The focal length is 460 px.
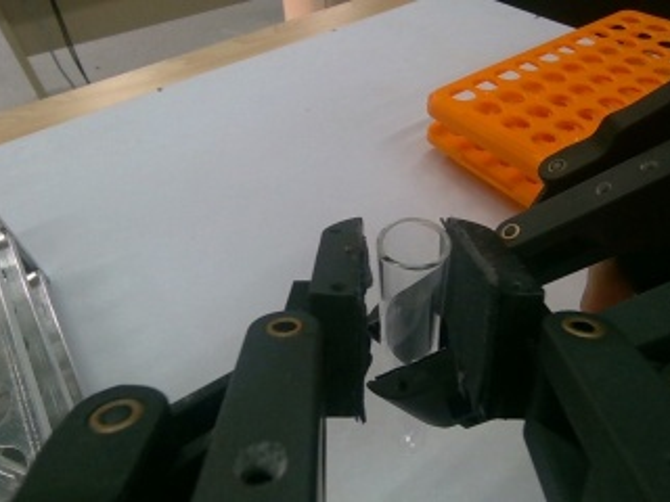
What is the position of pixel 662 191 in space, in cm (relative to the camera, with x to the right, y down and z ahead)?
(7.4, -1.3, 9.8)

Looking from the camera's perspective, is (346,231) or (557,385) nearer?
(557,385)

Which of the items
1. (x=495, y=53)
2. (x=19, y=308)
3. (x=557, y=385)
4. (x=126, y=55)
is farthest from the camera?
(x=126, y=55)

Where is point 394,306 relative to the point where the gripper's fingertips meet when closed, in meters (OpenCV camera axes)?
(-0.002, 0.010, -0.012)

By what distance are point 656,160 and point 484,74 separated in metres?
0.238

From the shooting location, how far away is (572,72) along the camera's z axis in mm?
316

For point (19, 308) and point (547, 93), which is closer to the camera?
point (19, 308)

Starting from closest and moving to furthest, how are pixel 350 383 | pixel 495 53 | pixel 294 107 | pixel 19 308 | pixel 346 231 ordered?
pixel 350 383
pixel 346 231
pixel 19 308
pixel 294 107
pixel 495 53

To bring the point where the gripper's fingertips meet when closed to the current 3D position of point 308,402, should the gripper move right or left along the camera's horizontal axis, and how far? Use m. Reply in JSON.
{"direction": "left", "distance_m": 0.019}

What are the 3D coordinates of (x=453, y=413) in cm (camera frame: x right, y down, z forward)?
(2.5, 3.4, 9.3)

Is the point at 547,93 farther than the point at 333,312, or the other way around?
the point at 547,93

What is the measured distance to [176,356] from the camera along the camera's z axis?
9.07 inches

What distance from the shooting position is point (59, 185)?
33.0 cm

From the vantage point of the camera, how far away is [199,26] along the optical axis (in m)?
2.151

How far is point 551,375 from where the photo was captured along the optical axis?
0.213ft

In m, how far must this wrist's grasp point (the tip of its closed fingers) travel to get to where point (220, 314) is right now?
0.159

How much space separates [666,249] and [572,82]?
23.6cm

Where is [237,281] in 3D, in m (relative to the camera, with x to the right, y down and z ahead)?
(-0.055, 0.017, 0.262)

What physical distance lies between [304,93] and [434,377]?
0.356 metres

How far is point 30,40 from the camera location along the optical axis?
4.216 ft

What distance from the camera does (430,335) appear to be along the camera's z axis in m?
0.106

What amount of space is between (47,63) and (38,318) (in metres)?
1.467

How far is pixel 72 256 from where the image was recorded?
0.924 feet

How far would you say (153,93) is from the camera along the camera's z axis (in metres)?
0.416

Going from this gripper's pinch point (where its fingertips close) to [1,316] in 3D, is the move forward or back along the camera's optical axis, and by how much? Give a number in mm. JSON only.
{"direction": "forward", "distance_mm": 51}

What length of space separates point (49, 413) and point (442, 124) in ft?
0.904

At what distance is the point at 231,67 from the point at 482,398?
43.1cm
